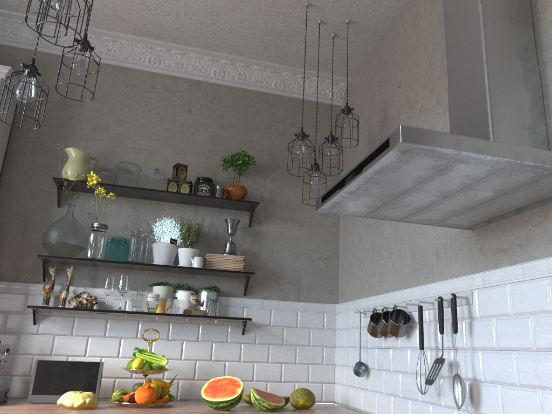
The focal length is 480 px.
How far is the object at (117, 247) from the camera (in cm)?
310.0
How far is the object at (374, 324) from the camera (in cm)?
262.9
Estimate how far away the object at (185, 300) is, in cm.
314.6
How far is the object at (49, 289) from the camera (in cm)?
292.0
